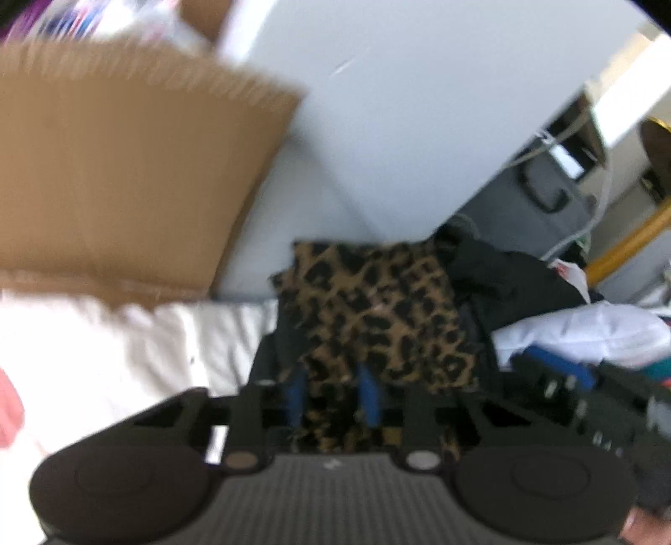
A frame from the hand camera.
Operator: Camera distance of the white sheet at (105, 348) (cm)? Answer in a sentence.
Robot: From the lens, the white sheet at (105, 348) is about 17.6 cm away.
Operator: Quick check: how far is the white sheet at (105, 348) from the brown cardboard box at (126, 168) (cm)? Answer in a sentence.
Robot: Between the white sheet at (105, 348) and the brown cardboard box at (126, 168), the distance is 12.9 cm.
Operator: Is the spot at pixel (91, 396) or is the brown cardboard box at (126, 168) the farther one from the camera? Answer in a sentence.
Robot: In this photo, of the spot at pixel (91, 396) and the brown cardboard box at (126, 168), the more distant one is the spot at pixel (91, 396).
